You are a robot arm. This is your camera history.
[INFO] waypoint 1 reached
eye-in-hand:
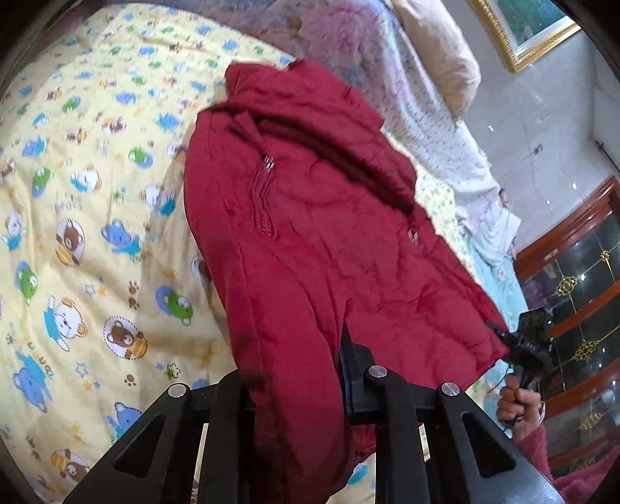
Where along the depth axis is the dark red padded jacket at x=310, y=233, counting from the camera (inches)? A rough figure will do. 8
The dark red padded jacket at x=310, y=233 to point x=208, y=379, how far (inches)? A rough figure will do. 6
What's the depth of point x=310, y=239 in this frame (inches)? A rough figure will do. 8
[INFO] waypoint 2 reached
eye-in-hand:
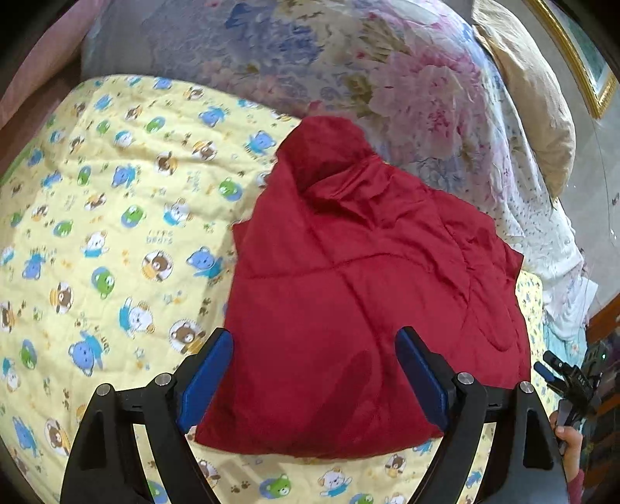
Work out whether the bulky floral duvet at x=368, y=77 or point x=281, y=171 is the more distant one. bulky floral duvet at x=368, y=77
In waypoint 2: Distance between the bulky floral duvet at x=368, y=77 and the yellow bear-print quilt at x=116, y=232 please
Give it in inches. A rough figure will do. 14
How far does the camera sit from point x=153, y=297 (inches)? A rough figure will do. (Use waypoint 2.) 7
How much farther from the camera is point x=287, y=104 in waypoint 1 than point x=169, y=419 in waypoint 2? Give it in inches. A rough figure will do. 8
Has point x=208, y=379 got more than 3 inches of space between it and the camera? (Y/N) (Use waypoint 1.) Y.
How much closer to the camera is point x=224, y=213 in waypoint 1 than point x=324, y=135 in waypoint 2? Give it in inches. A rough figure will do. 3
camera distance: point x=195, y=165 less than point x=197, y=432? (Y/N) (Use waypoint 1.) N.
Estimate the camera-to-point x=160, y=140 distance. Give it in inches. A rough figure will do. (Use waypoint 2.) 9
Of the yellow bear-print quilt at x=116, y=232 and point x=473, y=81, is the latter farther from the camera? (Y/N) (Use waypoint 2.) Y.
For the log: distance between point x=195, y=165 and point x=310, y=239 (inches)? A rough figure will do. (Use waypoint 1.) 5
